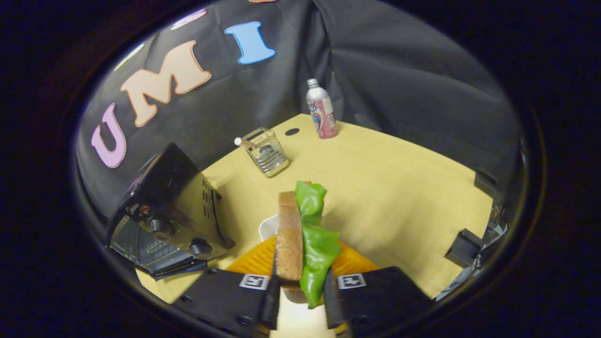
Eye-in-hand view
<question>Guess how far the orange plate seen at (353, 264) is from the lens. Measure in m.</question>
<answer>0.082 m.</answer>
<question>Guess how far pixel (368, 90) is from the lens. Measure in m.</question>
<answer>0.595 m.</answer>
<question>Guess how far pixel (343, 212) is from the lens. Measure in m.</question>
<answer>0.237 m.</answer>
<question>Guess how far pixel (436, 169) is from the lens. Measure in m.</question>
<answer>0.243 m.</answer>
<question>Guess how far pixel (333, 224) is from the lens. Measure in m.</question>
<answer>0.226 m.</answer>
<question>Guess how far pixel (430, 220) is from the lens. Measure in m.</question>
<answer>0.174 m.</answer>
